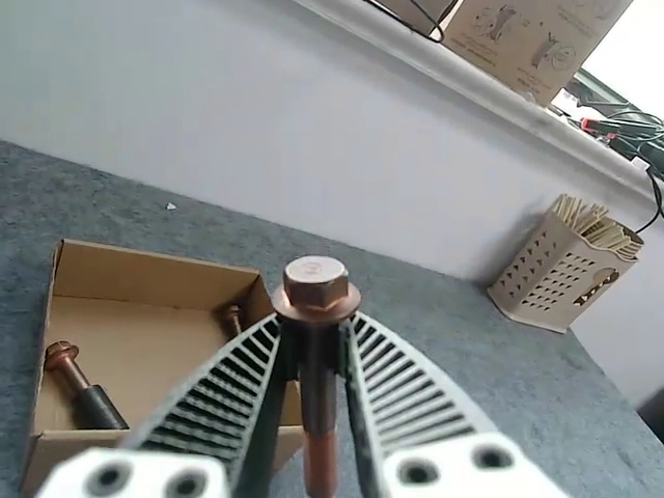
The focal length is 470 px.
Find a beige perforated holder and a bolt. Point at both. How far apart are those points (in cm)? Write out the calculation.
Beige perforated holder: pixel (560, 274), depth ≈ 65.8 cm
Bolt: pixel (316, 301), depth ≈ 10.6 cm
Gap in the image plane ≈ 32.5 cm
Depth gap = 65.8 - 10.6 = 55.2 cm
Total distance = sqrt(gap in the image plane^2 + depth gap^2) = sqrt(32.5^2 + 55.2^2) = 64.1 cm
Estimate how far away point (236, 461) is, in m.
0.08
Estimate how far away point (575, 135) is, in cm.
59.0
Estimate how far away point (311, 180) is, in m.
0.55
